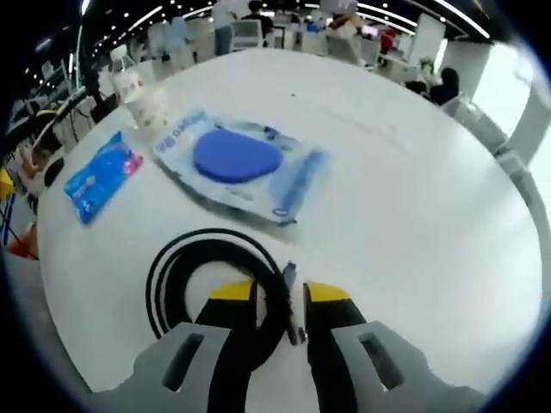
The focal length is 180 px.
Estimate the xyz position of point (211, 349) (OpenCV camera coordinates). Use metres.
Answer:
(-0.023, 0.049, 0.043)

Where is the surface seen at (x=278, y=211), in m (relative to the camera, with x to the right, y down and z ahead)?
(0.000, 0.007, 0.150)

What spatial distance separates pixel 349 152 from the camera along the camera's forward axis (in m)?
0.221

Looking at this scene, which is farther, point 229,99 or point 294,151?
point 229,99

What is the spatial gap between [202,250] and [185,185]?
8.4cm

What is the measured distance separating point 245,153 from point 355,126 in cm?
19.3

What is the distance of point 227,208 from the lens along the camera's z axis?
16.7 centimetres

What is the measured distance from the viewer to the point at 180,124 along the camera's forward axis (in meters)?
0.208

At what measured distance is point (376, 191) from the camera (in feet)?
0.617

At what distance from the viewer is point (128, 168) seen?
185 mm

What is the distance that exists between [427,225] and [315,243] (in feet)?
0.484

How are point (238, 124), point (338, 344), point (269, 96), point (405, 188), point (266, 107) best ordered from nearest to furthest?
point (338, 344), point (405, 188), point (238, 124), point (266, 107), point (269, 96)

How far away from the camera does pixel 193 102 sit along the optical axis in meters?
0.296

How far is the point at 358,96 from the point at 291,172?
32.8 centimetres

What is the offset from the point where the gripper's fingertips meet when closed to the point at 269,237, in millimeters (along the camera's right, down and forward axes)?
(-20, -26, 25)

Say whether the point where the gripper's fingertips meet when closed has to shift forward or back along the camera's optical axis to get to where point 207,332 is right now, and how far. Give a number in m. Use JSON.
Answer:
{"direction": "back", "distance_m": 0.077}

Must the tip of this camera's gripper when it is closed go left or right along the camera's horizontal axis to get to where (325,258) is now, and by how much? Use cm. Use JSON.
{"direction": "right", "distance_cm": 2.7}

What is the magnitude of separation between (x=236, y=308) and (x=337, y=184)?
159mm

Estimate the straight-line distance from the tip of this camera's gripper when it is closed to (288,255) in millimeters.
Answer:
22

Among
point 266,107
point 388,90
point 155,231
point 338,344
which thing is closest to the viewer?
point 338,344

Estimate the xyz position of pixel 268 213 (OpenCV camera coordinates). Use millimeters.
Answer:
(-9, 9, 149)

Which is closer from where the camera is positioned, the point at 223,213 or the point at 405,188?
the point at 223,213

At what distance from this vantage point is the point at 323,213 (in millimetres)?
168

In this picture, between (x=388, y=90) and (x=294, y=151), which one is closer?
(x=294, y=151)

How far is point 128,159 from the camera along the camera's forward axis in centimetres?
19.0

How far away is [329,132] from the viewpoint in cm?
24.4

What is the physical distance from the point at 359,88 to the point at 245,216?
470mm
